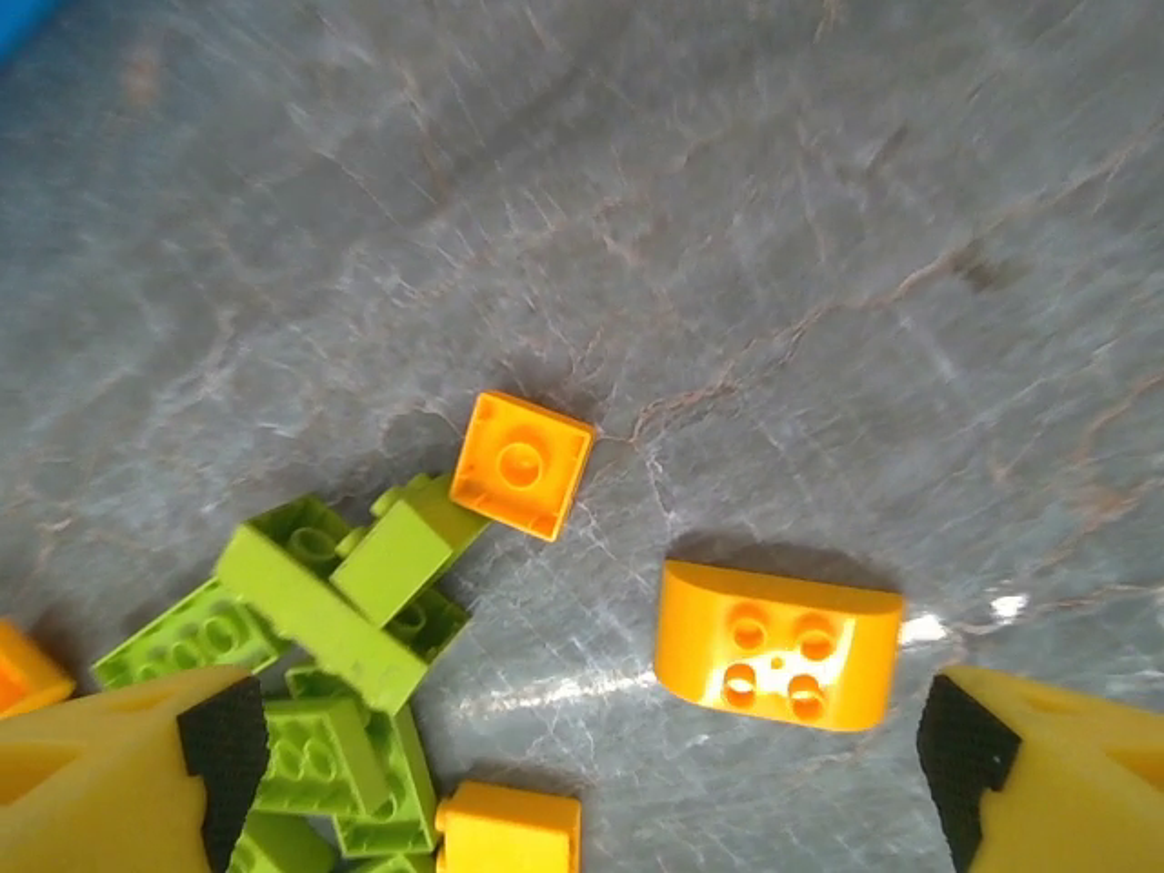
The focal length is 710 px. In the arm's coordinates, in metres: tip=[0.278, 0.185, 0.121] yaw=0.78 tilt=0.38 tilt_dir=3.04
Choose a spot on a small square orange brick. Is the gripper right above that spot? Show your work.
Small square orange brick: pixel (522, 464)
Going straight down, the gripper lands at: (687, 500)
Gap right in the image ≈ -0.042 m
Gap up in the image ≈ 0.011 m
Image right, in the arm's axes = (cos(yaw), sin(yaw)) = (cos(0.78), sin(0.78)) = (0.711, 0.703)
Image up, in the arm's axes = (-sin(yaw), cos(yaw)) = (-0.703, 0.711)
Move = gap right * image right + gap up * image up = -0.042 * (0.711, 0.703) + 0.011 * (-0.703, 0.711) = (-0.038, -0.022) m
Target = tip + move = (0.278, 0.185) + (-0.038, -0.022) = (0.240, 0.163) m
Length of the move = sqrt((-0.038)^2 + (-0.022)^2) = 0.044 m
Lined up (within 0.02 m)? 0.044 >= 0.02, so no
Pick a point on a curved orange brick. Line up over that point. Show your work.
Curved orange brick: pixel (781, 646)
Going straight down, the gripper lands at: (687, 500)
Gap right in the image ≈ 0.026 m
Gap up in the image ≈ -0.031 m
Image right, in the arm's axes = (cos(yaw), sin(yaw)) = (cos(0.78), sin(0.78)) = (0.711, 0.703)
Image up, in the arm's axes = (-sin(yaw), cos(yaw)) = (-0.703, 0.711)
Move = gap right * image right + gap up * image up = 0.026 * (0.711, 0.703) + (-0.031) * (-0.703, 0.711) = (0.040, -0.004) m
Target = tip + move = (0.278, 0.185) + (0.040, -0.004) = (0.318, 0.181) m
Length of the move = sqrt(0.040^2 + (-0.004)^2) = 0.040 m
Lined up already (within 0.02 m)? 0.040 >= 0.02, so no
